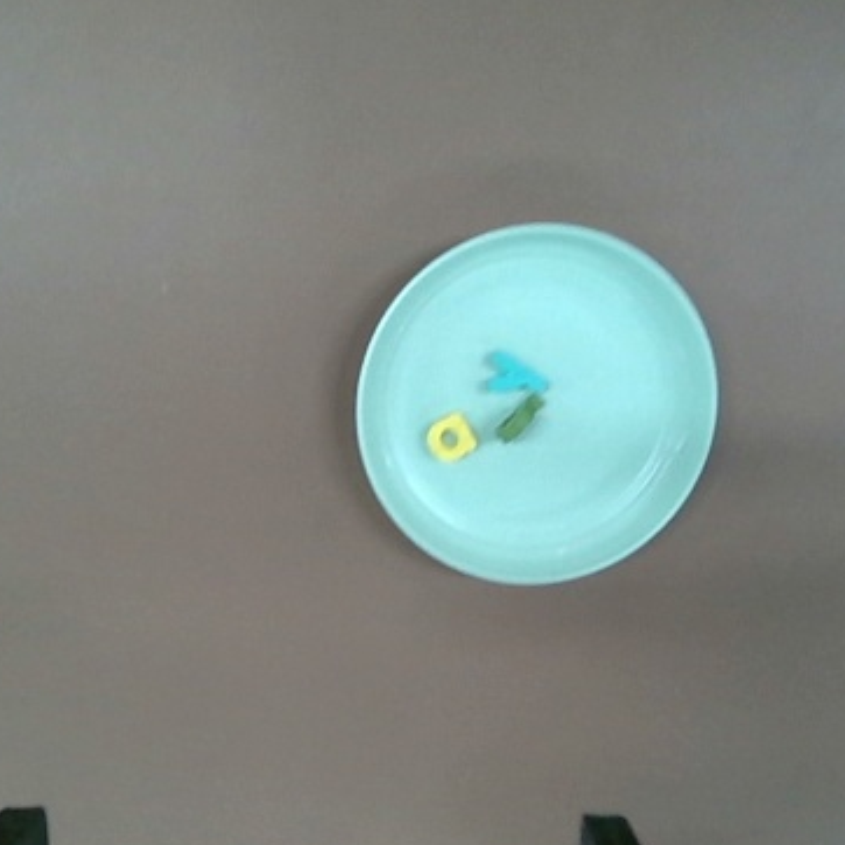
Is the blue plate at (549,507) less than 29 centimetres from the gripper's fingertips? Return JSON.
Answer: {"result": false}
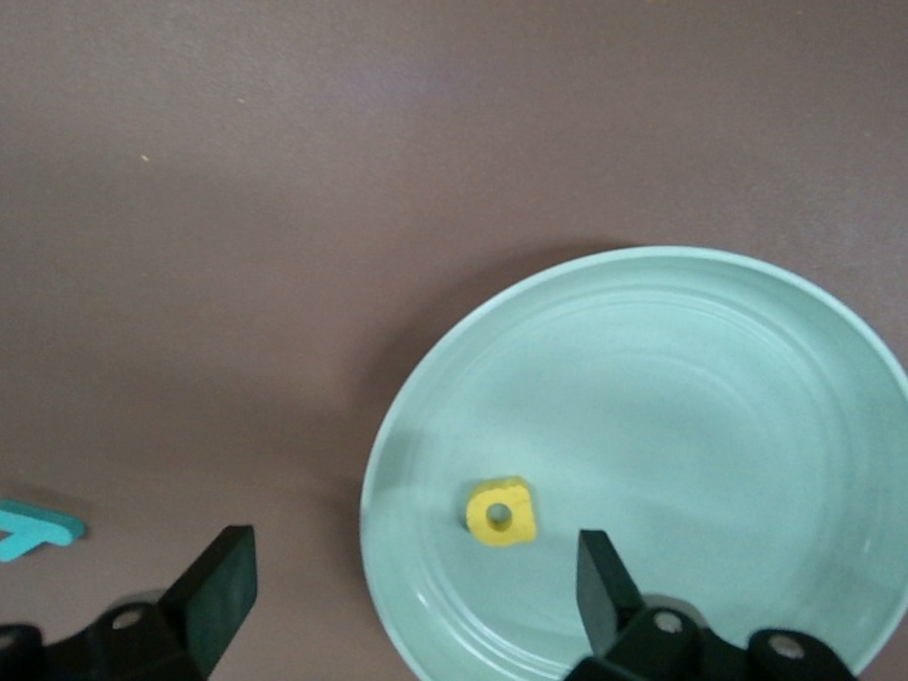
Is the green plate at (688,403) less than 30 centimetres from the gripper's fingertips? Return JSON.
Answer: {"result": true}
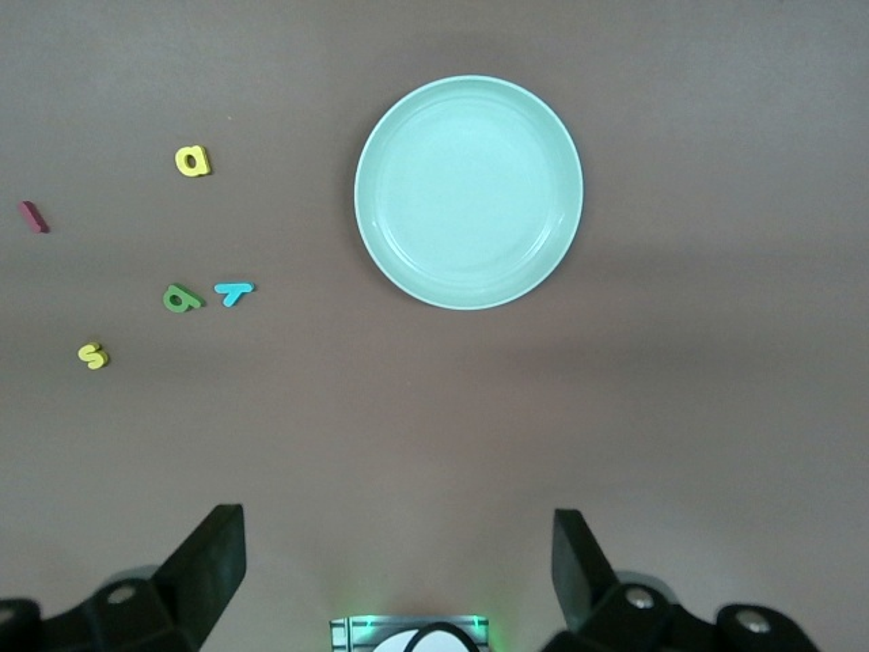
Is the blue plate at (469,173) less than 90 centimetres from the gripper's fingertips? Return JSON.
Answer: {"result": true}
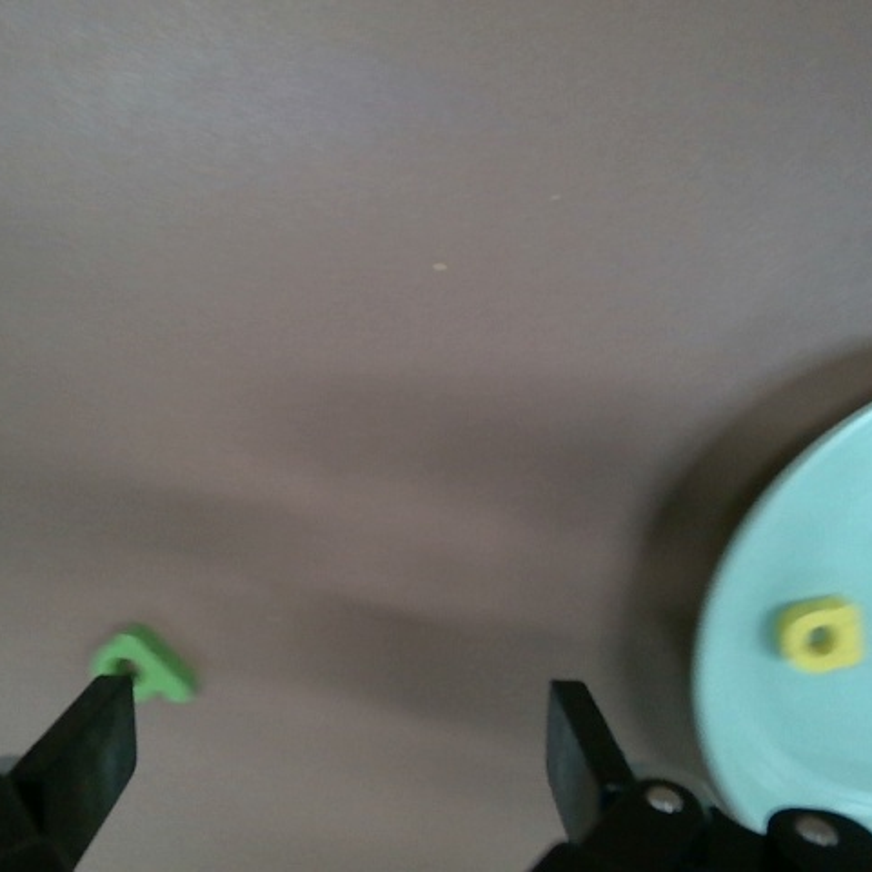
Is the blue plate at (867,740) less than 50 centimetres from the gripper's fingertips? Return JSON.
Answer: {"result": true}
